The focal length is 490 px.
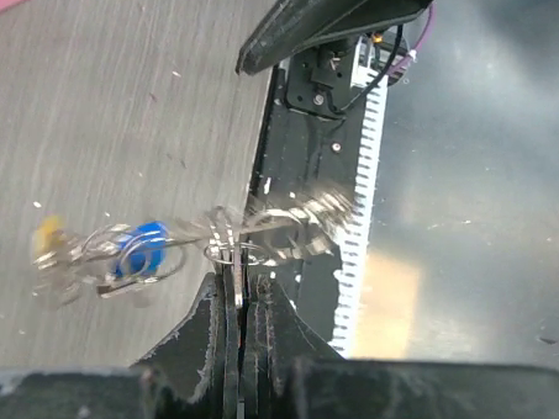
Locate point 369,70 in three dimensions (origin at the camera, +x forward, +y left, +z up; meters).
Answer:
(0.560, -0.102, 0.158)

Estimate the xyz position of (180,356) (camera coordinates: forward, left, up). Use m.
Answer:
(0.081, 0.017, -0.025)

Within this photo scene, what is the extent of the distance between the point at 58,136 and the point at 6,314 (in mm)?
168

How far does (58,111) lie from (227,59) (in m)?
0.177

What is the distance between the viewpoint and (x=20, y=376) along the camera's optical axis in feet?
0.108

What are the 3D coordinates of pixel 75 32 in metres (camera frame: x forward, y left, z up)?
(0.464, 0.198, 0.172)

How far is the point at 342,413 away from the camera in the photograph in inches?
1.29

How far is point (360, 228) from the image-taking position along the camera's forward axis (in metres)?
0.523

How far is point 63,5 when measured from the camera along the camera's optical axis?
46.4 cm

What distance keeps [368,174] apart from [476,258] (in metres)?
0.162

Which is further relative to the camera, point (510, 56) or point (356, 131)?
point (510, 56)

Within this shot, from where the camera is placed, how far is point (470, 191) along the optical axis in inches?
22.60

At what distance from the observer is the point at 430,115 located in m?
0.573

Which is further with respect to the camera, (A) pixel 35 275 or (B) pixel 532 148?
(B) pixel 532 148

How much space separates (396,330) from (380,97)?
25.9cm

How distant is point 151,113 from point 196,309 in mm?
400

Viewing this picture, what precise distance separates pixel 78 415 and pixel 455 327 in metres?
0.562

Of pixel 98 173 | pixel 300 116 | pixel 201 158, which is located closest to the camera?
pixel 98 173

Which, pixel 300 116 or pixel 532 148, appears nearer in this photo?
pixel 300 116

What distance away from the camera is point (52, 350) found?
0.413m

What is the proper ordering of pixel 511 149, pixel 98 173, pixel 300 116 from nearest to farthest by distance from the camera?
1. pixel 98 173
2. pixel 300 116
3. pixel 511 149

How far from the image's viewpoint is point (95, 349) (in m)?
0.424

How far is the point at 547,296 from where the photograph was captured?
58.5cm
